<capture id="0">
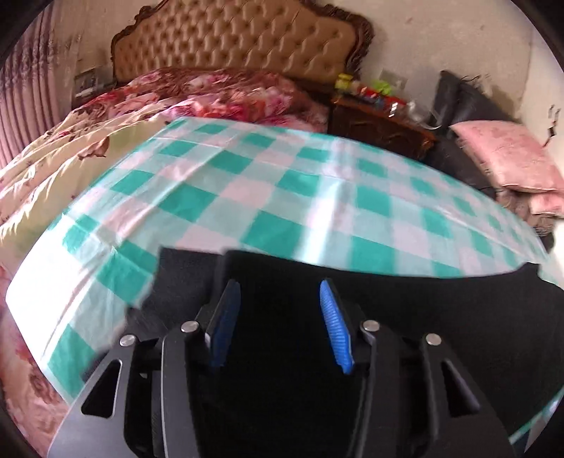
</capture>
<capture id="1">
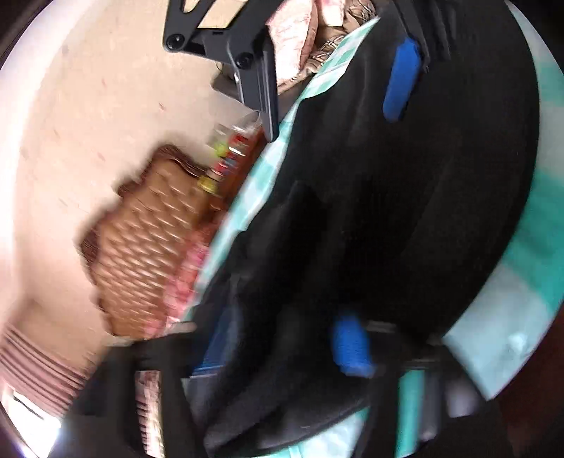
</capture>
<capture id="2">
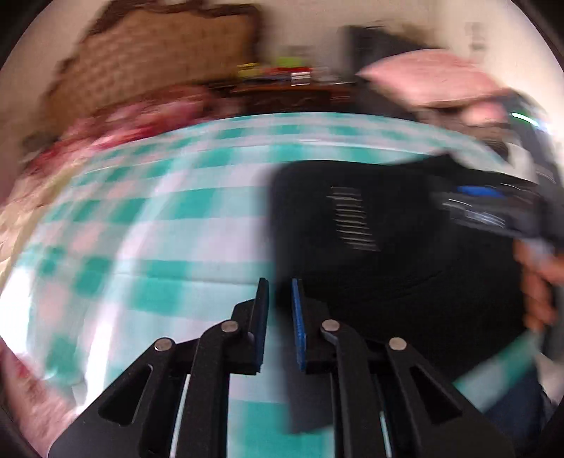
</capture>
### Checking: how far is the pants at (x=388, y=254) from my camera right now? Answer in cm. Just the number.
14.7

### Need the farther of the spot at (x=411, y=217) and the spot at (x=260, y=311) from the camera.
spot at (x=411, y=217)

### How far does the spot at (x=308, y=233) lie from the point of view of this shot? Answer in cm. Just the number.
16.2

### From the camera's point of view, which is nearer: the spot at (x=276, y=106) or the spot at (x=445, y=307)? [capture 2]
spot at (x=445, y=307)

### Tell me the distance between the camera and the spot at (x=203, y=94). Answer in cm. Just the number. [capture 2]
83.3

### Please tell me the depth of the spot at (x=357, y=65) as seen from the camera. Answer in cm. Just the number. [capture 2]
83.6

